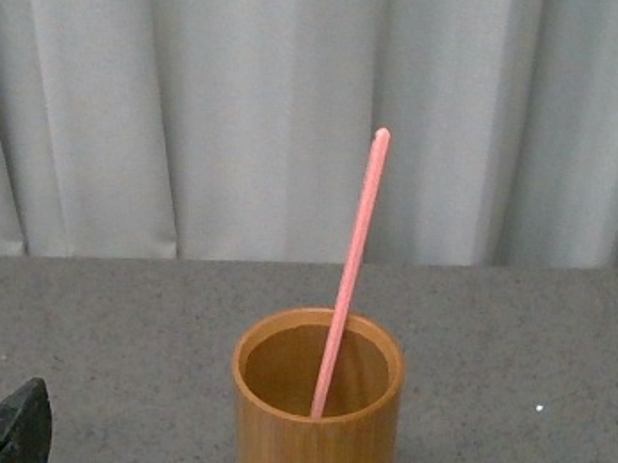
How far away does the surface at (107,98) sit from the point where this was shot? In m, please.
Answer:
0.558 m
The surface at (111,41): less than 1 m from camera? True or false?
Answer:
true
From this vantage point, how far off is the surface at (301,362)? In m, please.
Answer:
0.379 m
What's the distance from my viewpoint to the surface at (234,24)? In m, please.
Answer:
0.553 m
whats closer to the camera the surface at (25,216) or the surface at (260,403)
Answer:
the surface at (260,403)
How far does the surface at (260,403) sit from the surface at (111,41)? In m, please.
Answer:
0.337 m
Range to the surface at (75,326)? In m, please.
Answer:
0.554 m
